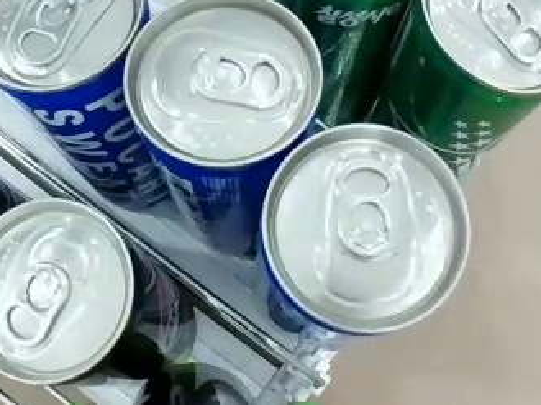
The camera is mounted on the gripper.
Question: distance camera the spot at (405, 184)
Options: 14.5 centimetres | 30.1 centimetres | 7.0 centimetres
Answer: 14.5 centimetres

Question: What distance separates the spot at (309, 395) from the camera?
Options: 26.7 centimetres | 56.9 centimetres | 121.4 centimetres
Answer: 26.7 centimetres

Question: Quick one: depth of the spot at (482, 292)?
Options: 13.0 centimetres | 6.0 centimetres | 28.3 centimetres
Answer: 28.3 centimetres

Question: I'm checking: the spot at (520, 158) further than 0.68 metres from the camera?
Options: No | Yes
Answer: No

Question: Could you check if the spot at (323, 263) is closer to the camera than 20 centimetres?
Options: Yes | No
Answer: Yes

